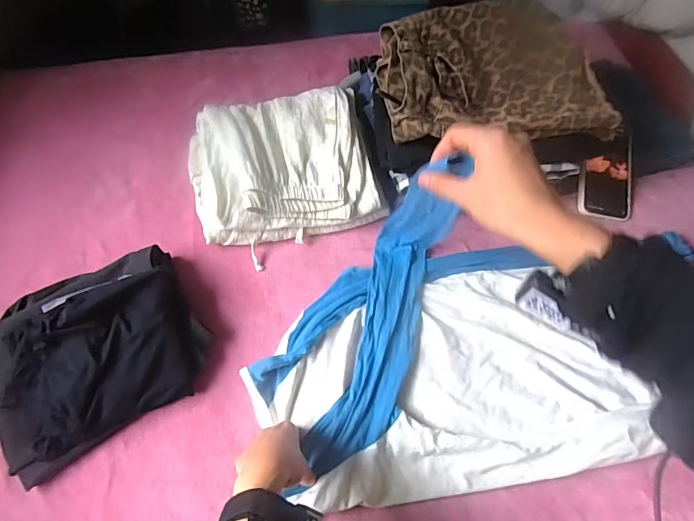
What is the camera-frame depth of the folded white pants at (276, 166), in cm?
70.5
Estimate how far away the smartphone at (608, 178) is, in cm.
72.0
